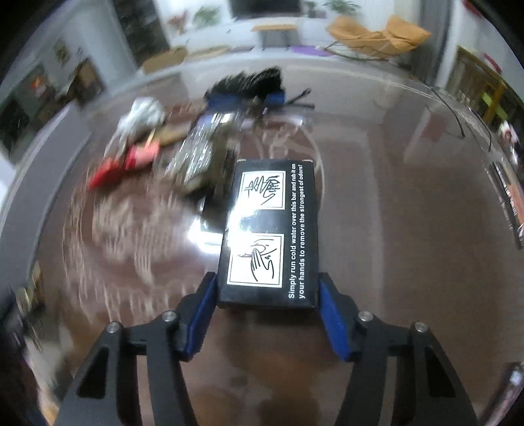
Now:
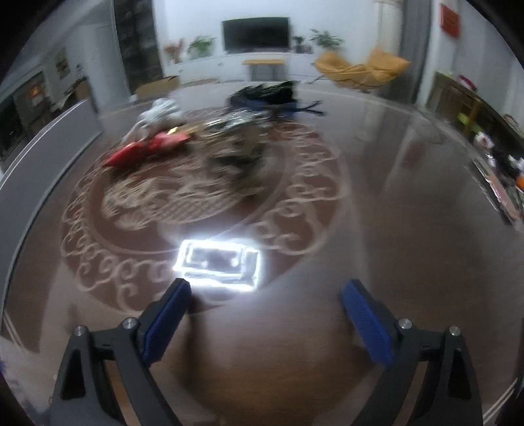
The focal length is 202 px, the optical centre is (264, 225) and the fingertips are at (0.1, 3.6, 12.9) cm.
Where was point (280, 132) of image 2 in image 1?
[261, 133]
